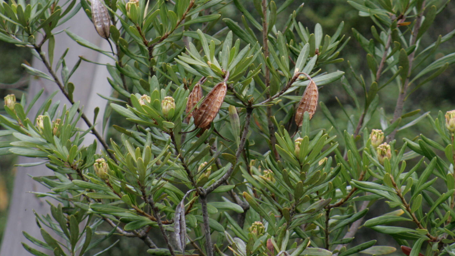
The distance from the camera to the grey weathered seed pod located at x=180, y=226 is 81cm.
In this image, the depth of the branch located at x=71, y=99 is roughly 90cm.
